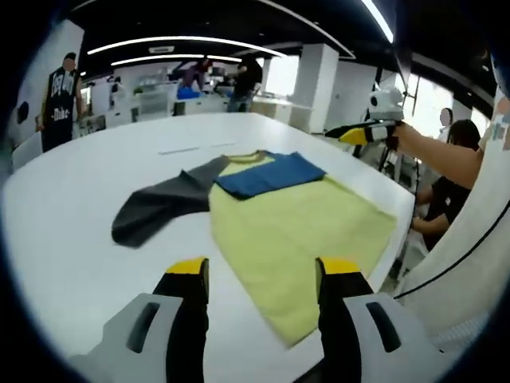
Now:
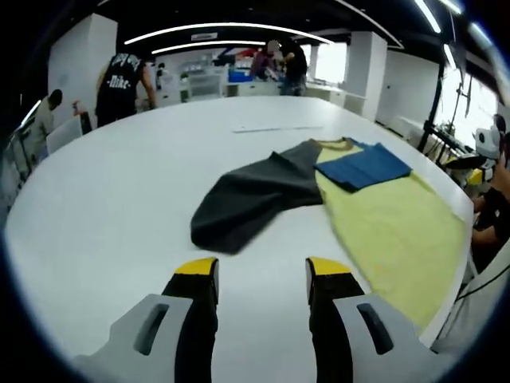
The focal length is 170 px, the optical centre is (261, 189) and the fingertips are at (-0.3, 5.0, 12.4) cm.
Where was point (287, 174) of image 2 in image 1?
[187, 188]
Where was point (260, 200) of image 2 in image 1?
[156, 209]
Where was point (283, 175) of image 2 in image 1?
[182, 189]
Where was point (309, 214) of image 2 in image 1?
[197, 220]
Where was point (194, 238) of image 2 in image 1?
[114, 236]
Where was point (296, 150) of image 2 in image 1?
[205, 166]
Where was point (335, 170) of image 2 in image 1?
[232, 181]
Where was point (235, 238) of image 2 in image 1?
[138, 237]
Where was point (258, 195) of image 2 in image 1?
[154, 206]
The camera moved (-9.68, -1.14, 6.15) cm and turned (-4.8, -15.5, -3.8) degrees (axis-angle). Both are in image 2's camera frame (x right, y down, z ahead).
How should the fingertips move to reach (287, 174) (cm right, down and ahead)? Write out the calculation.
Same point in image 1: (187, 188)
Lens distortion: too large to triangulate
Depth by eye ≈ 26.7 cm
Right of the camera = (x − centre x) × depth / focal length = (287 − 261) × 26.7 / 170 = 4.1 cm
Down from the camera = (y − centre y) × depth / focal length = (174 − 189) × 26.7 / 170 = -2.4 cm
Offset = (right, down, depth) − fingertips = (4.1, -2.4, 26.7) − (-0.3, 5.0, 12.4) = (4.4, -7.4, 14.3) cm
Between the fingers? no
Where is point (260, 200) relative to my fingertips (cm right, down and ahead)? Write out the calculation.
Same point in image 1: (156, 209)
Lens distortion: too large to triangulate
Depth by eye ≈ 20.2 cm
Right of the camera = (x − centre x) × depth / focal length = (260 − 261) × 20.2 / 170 = -0.1 cm
Down from the camera = (y − centre y) × depth / focal length = (200 − 189) × 20.2 / 170 = 1.3 cm
Offset = (right, down, depth) − fingertips = (-0.1, 1.3, 20.2) − (-0.3, 5.0, 12.4) = (0.2, -3.7, 7.8) cm
Between the fingers? no
